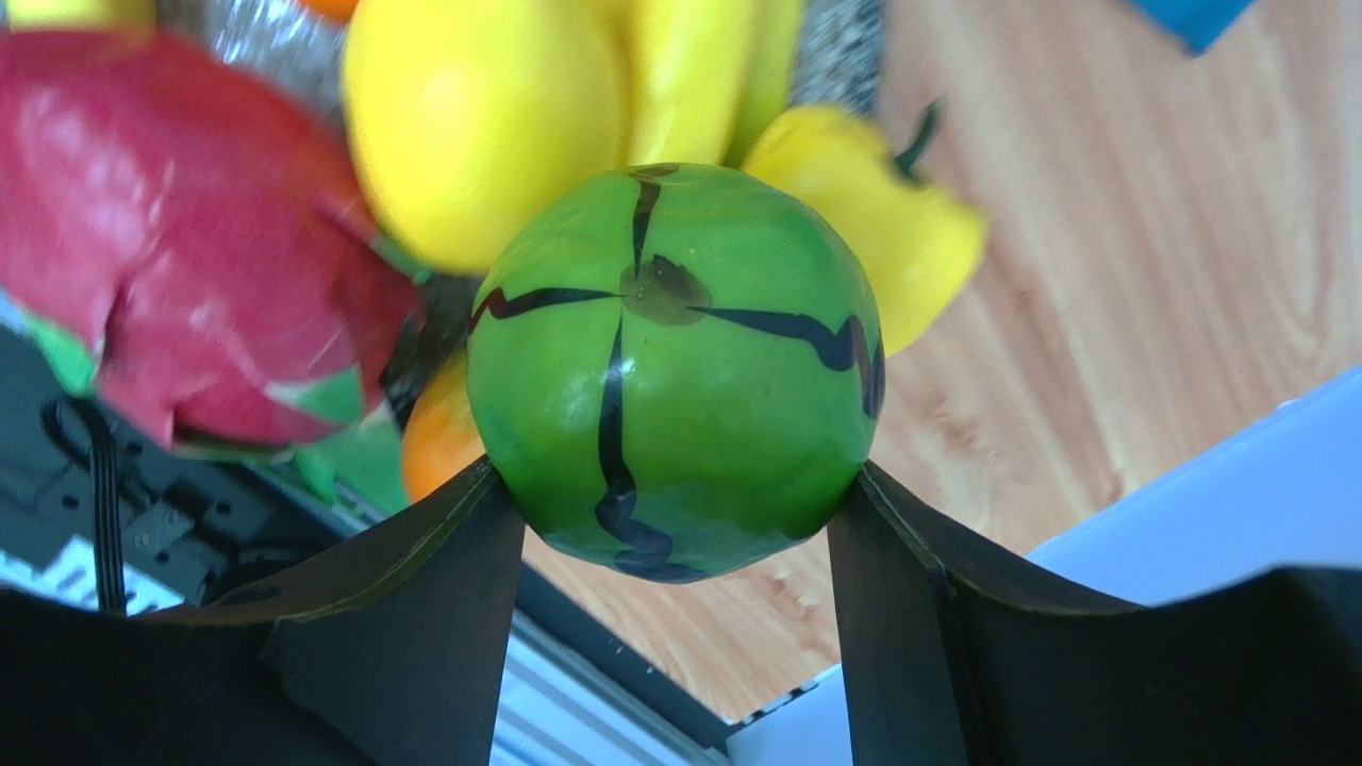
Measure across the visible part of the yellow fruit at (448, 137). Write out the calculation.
Real span ≈ 6.2 cm
Opposite edges: (349, 137), (624, 137)
Span in pixels = 624 - 349 = 275 px
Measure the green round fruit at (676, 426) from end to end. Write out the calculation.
Real span ≈ 7.3 cm
Opposite edges: (676, 165), (676, 581)
Span in pixels = 581 - 165 = 416 px
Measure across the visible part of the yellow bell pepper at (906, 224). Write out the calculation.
Real span ≈ 6.4 cm
Opposite edges: (813, 104), (959, 292)
Span in pixels = √((959 - 813)² + (292 - 104)²) = 238 px
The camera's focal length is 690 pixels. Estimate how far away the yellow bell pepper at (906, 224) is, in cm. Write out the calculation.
Depth = focal length · real span / span in pixels = 690 · 6.4 / 238 = 18.6 cm
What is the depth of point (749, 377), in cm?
10.1
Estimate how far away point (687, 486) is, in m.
0.104
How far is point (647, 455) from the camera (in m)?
0.102
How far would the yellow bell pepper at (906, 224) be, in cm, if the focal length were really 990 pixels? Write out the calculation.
Depth = focal length · real span / span in pixels = 990 · 6.4 / 238 = 26.6 cm
